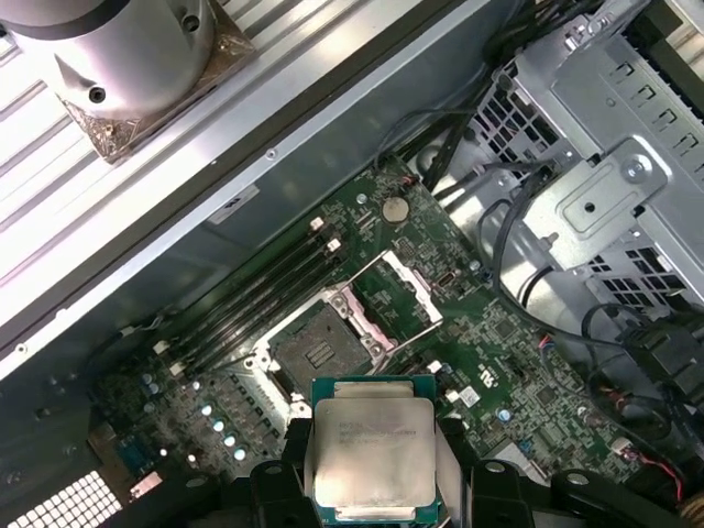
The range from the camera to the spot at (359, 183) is 34 centimetres.
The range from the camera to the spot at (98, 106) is 35 centimetres.
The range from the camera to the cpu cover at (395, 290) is 33 centimetres.
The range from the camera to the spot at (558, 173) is 27 centimetres.
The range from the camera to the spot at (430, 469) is 15 centimetres.
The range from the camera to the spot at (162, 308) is 32 centimetres.
